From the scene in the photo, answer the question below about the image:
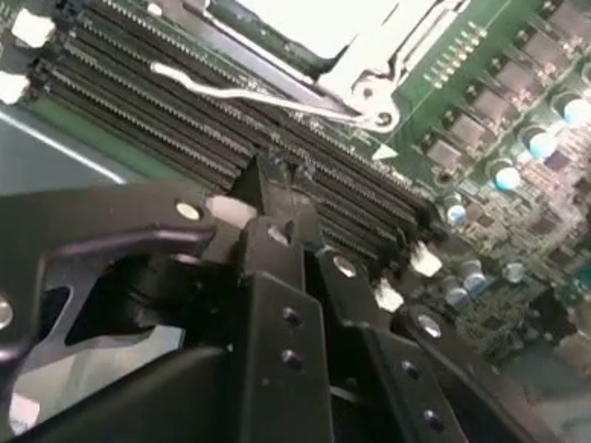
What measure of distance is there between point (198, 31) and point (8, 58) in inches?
2.21

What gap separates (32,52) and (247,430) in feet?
0.47

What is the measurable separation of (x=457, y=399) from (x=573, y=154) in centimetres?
13.3

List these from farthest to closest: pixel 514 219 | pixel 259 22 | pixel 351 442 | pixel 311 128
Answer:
pixel 514 219 → pixel 311 128 → pixel 259 22 → pixel 351 442

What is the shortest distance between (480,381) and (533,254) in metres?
0.14

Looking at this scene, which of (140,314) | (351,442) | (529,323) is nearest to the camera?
(351,442)

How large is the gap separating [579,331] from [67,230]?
0.642 feet

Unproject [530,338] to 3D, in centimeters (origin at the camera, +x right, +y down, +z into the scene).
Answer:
(9.3, 4.7, 25.0)

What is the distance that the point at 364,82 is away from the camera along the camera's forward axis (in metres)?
0.19

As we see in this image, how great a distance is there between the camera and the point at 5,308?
0.07 metres

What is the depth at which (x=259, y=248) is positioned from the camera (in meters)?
0.11

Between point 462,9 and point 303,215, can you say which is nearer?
point 303,215

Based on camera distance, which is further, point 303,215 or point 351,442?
point 303,215

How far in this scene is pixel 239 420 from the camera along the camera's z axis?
2.68 inches

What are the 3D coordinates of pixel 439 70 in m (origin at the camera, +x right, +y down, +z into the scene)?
(0.044, -0.047, 0.193)

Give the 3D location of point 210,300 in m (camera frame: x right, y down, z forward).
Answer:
(-0.016, 0.015, 0.112)

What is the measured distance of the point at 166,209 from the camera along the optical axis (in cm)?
10.5

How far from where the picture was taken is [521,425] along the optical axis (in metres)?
0.10

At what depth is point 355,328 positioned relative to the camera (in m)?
0.10

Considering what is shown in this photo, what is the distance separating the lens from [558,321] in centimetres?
23.3

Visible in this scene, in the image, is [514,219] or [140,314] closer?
[140,314]

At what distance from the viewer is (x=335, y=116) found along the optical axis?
19.7 cm

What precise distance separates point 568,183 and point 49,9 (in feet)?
0.58
